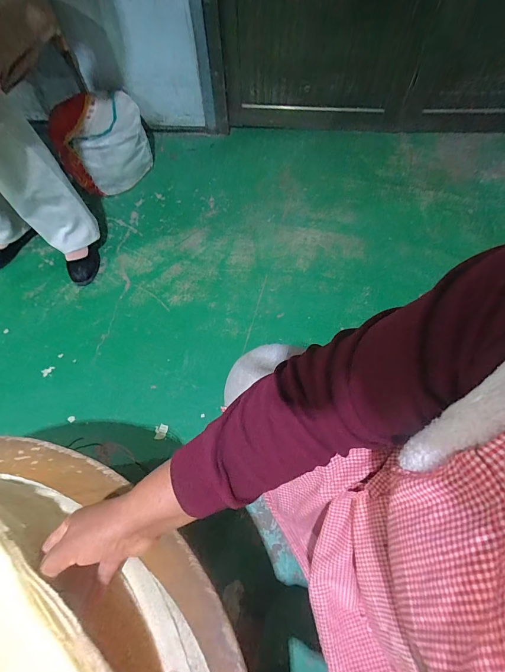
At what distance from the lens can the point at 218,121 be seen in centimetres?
132.3

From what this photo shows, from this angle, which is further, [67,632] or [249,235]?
[249,235]

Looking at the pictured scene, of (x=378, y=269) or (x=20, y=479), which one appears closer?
(x=20, y=479)

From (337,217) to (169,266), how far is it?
1.864 feet

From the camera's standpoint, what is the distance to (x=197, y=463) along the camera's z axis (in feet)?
1.012

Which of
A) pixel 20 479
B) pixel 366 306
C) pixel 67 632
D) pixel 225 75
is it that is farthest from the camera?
pixel 225 75

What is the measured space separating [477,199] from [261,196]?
699 mm

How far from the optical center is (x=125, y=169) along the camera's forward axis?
1158mm

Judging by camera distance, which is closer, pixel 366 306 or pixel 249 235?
pixel 366 306

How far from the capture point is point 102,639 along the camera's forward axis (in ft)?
1.117

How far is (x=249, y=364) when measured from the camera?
388 millimetres

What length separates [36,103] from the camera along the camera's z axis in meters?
1.269

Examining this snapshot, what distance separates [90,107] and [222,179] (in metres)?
0.493

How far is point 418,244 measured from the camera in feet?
3.301

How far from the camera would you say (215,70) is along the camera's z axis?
1.148 metres

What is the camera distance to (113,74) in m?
1.200

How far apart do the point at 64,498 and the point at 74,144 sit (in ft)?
3.482

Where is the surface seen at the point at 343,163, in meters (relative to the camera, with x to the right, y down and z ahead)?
(0.327, -0.622, 1.188)

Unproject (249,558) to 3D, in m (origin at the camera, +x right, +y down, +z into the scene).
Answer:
(-0.006, 0.444, 0.656)

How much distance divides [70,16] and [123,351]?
1104 mm

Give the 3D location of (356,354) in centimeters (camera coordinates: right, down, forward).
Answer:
(8.7, 1.5, 27.4)

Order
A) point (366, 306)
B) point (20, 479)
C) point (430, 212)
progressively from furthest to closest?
point (430, 212)
point (366, 306)
point (20, 479)

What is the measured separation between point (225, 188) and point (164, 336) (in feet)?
1.984
